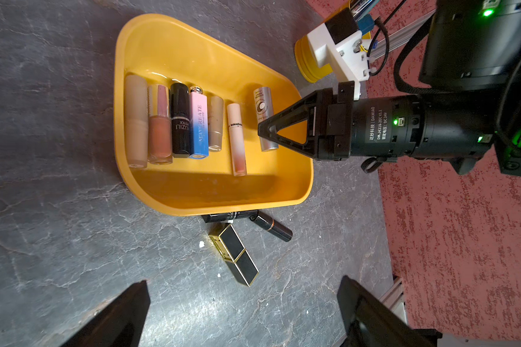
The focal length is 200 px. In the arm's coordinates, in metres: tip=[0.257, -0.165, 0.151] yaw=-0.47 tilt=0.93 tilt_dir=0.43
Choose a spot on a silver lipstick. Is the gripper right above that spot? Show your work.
Silver lipstick: at (263, 105)
Where the gripper would land: (153, 255)
Error right in the image ≈ 0.101 m
Error up in the image ≈ 0.167 m
Image right, in the arm's axes = (cos(yaw), sin(yaw)) = (cos(-0.47), sin(-0.47)) = (0.892, -0.453)
Image up, in the arm's axes = (-sin(yaw), cos(yaw)) = (0.453, 0.892)
Move = error right × image right + error up × image up = 0.101 × (0.892, -0.453) + 0.167 × (0.453, 0.892) = (0.166, 0.103) m
Goal = tip + move = (0.257, -0.165) + (0.166, 0.103) = (0.423, -0.062) m
Distance to move = √(0.166² + 0.103²) = 0.195 m
Lined up (within 0.02 m)? 0.195 ≥ 0.02, so no
